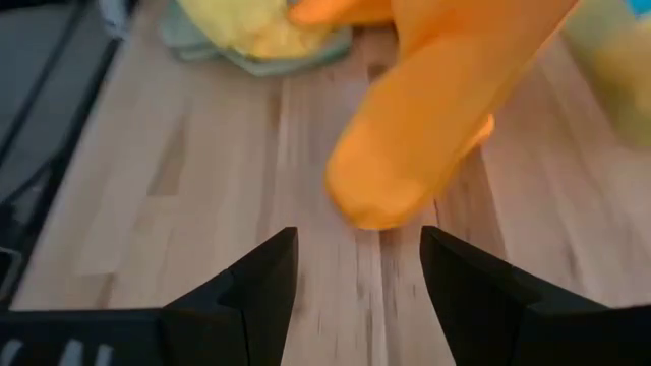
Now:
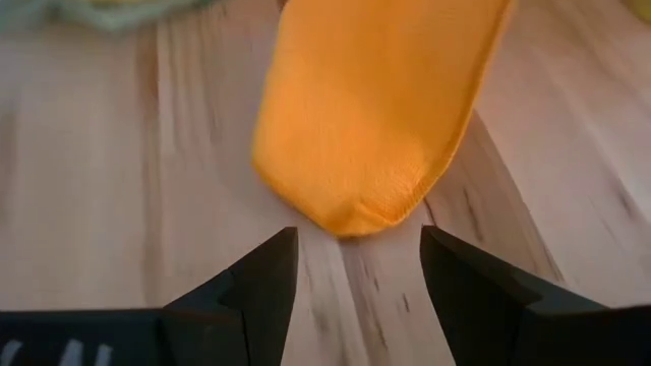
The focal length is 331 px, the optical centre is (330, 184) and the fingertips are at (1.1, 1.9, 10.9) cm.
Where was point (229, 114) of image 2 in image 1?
[323, 147]
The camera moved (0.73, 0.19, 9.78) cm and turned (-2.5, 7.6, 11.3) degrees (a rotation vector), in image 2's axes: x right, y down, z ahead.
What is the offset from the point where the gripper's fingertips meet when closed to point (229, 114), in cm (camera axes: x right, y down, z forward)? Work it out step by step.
Match in image 1: (323, 147)
Lens distortion: small
With the camera's turn undone = (323, 147) rotated by (2.5, -7.6, -11.3) degrees = (270, 138)
Disparity in x = 270 - 229 = 41 px
Pixels from centre = 270 - 330 = -60 px
Depth = (focal length · move right - pixels from centre · move ahead) / disparity = (331 · 0.73 - (-60) · 9.78) / 41 = (241.63 - (-586.8)) / 41 = 828.43 / 41 = 20.2 cm
Right of the camera = (x - centre x) · depth / focal length = (229 - 330) · 20.2 / 331 = -6.2 cm
Down from the camera = (y - centre y) · depth / focal length = (114 - 184) · 20.2 / 331 = -4.3 cm
Offset = (right, down, depth) - fingertips = (-6.2, -4.3, 20.2) - (1.1, 1.9, 10.9) = (-7.3, -6.2, 9.3) cm
Would closing now pinch that exact spot? no
